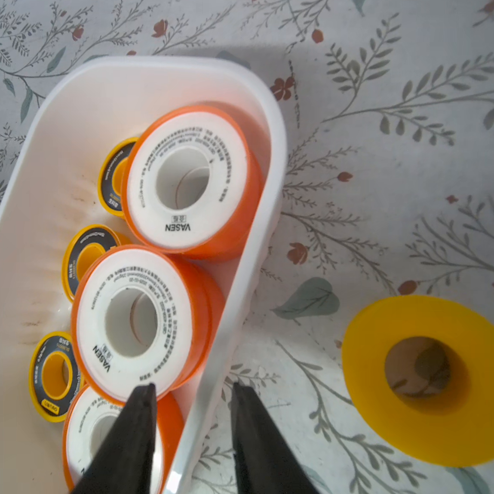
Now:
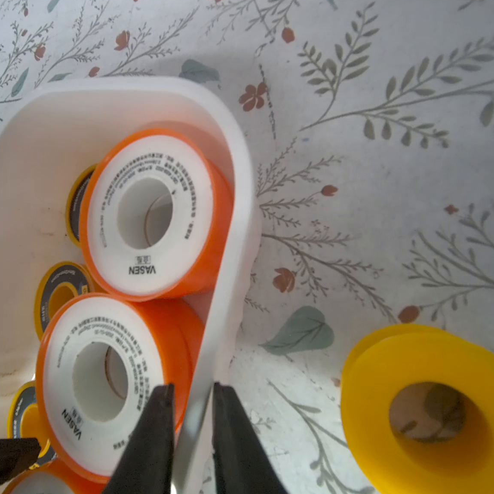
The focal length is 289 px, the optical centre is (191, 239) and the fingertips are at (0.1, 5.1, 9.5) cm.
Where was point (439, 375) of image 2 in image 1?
[430, 330]
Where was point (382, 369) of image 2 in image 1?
[382, 325]
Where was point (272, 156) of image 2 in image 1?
[295, 143]
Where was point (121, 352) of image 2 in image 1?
[152, 297]
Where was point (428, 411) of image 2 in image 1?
[418, 371]
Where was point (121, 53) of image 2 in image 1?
[158, 40]
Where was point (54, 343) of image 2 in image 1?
[90, 288]
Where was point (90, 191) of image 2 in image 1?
[131, 158]
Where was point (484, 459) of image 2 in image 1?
[464, 403]
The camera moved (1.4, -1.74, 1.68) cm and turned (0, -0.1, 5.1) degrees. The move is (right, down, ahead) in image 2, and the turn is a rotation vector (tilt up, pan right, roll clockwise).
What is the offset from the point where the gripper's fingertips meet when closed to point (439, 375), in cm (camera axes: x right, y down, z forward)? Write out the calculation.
Match in image 1: (430, 330)
Lens distortion: small
Without the rotation = (430, 330) rotated by (0, 0.1, -5.1) degrees = (438, 308)
Shift in y = 308 − 375 = -67 px
Pixels from centre = 308 − 239 = 69 px
Depth = (focal length × move down − pixels from centre × move ahead) ÷ shift = (289 × (-1.74) − 69 × 1.68) ÷ (-67) = (-502.86 − 115.92) ÷ (-67) = -618.78 ÷ (-67) = 9.2 cm
Right of the camera ≈ 7.9 cm
Down from the camera ≈ 4.1 cm
From the fingertips = (right, down, depth) − fingertips = (7.9, 4.1, 9.2) − (0.1, 5.1, 9.5) = (7.8, -1.0, -0.3) cm
Between the fingers? no
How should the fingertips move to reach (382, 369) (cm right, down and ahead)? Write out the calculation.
Match in image 1: (382, 325)
Lens distortion: small
Without the rotation = (382, 325) rotated by (0, 0.1, -5.1) degrees = (390, 308)
Shift in y = 308 − 369 = -61 px
Pixels from centre = 308 − 239 = 69 px
Depth = (focal length × move down − pixels from centre × move ahead) ÷ shift = (289 × (-1.74) − 69 × 1.68) ÷ (-61) = (-502.86 − 115.92) ÷ (-61) = -618.78 ÷ (-61) = 10.1 cm
Right of the camera ≈ 6.7 cm
Down from the camera ≈ 4.3 cm
From the fingertips = (right, down, depth) − fingertips = (6.7, 4.3, 10.1) − (0.1, 5.1, 9.5) = (6.6, -0.8, 0.6) cm
Between the fingers? no
